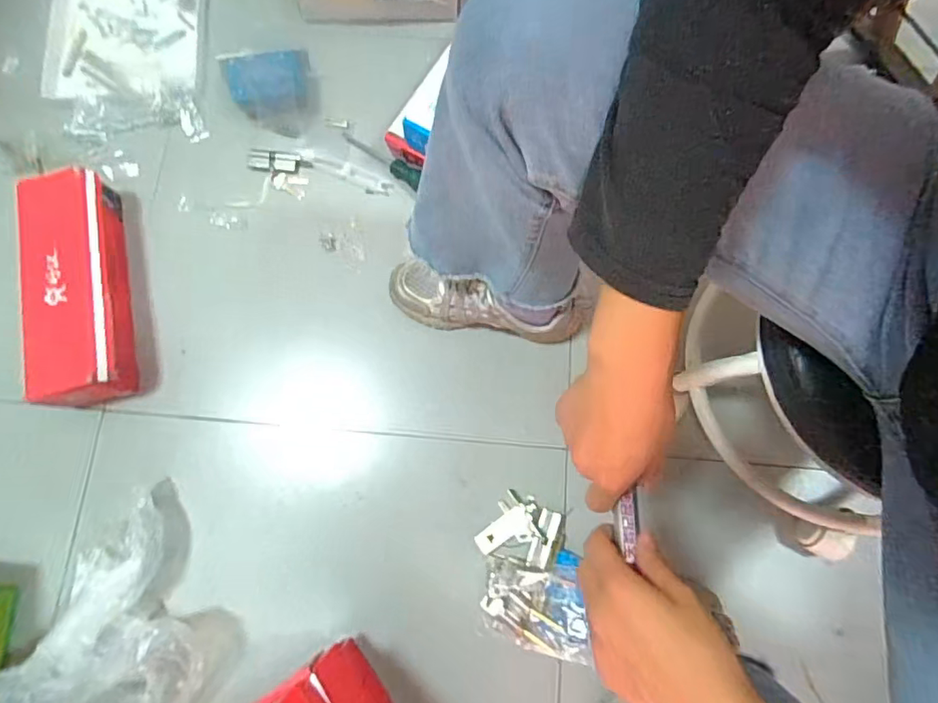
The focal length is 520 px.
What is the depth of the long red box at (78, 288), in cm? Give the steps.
Endpoints: (69, 168), (83, 408)
Actual size ≈ 30.7 cm
Size in pixels = √((83 − 69)² + (408 − 168)²) = 240 px
Distance = focal length × actual size / size in pixels = 520 × 30.7 / 240 = 66.5 cm
